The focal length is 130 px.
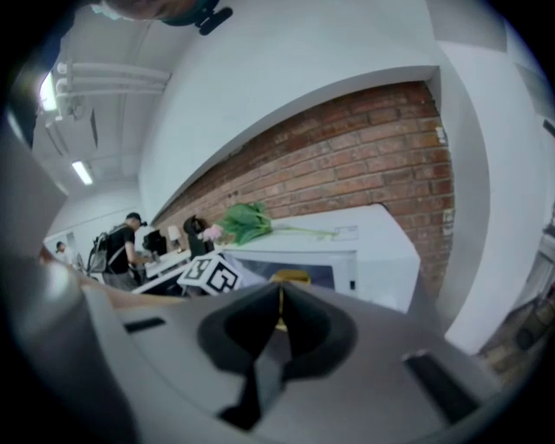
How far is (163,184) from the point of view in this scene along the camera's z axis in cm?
116.8

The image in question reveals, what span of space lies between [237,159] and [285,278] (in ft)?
2.23

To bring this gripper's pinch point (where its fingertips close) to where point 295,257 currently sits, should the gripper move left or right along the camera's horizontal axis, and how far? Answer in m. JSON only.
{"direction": "right", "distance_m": 0.035}

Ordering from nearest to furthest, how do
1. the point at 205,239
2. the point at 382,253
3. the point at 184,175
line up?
the point at 382,253, the point at 205,239, the point at 184,175

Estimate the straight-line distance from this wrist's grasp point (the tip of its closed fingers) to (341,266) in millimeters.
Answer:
138

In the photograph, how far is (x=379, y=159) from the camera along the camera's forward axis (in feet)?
1.26

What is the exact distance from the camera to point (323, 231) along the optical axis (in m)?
0.27

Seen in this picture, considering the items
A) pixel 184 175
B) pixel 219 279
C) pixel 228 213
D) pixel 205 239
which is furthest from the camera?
pixel 184 175

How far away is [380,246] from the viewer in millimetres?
154

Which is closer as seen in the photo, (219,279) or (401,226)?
(219,279)

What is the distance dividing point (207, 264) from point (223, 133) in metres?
0.61

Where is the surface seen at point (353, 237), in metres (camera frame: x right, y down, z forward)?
(0.125, 0.032, 0.205)

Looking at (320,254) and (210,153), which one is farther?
(210,153)

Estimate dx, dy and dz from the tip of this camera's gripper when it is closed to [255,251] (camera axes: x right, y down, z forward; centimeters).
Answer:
(-4.9, 2.3, 18.0)

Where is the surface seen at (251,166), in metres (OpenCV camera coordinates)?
(-0.158, -0.284, 0.670)

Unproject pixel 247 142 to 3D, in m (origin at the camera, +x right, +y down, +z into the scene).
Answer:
(-0.177, -0.410, 0.636)

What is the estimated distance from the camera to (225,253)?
1.137ft

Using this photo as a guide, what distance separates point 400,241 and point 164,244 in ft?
9.84

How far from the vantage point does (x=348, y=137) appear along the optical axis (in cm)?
41.5

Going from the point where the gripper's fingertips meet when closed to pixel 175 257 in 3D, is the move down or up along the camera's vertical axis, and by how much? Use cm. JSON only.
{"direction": "down", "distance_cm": 43.8}

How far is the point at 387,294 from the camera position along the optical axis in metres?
0.13

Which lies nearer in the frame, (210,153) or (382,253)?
(382,253)

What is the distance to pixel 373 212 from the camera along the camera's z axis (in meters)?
0.29

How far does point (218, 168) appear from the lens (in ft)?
2.65

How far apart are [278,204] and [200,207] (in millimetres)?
820

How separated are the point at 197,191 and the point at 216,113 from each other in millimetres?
715

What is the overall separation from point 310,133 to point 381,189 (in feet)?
1.17
